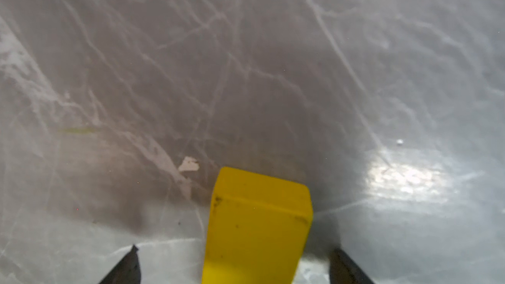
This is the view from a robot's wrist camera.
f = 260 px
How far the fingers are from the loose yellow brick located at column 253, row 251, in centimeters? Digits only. 1.8
